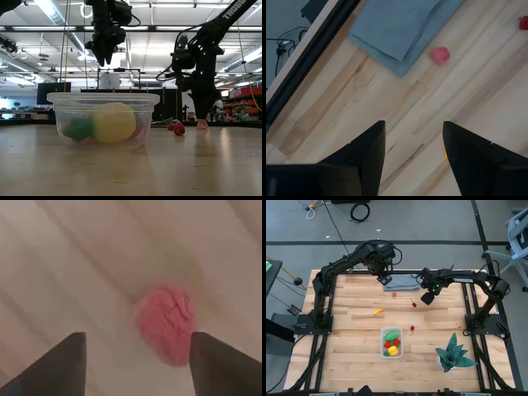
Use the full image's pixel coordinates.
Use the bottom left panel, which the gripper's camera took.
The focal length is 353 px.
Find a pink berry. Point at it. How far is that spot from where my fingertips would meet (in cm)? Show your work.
Where the fingertips would meet: at (143, 343), depth ≈ 10.9 cm
Pink berry: at (167, 324), depth ≈ 14.2 cm
Forward = object depth − fingertip depth = 14.2 − 10.9 = 3.3 cm
Right of the fingertips ≈ 1.3 cm
Down from the fingertips ≈ -0.2 cm
Total distance = √(forward² + right² + down²) = √(3.3² + 1.3² + (-0.2)²) = 3.6 cm
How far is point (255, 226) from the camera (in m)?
0.14
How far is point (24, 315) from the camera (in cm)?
14.8
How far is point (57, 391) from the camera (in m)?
0.07
